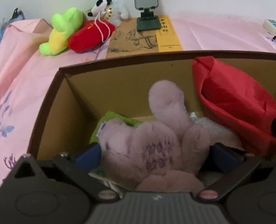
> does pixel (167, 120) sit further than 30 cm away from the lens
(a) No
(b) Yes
(a)
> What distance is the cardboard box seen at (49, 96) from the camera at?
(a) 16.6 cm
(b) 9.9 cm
(a)
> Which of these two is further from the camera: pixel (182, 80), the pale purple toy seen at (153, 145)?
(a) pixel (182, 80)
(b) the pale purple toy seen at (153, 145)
(a)
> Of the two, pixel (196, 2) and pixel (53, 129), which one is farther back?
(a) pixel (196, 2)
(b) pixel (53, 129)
(a)
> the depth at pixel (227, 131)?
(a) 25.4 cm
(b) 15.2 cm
(b)
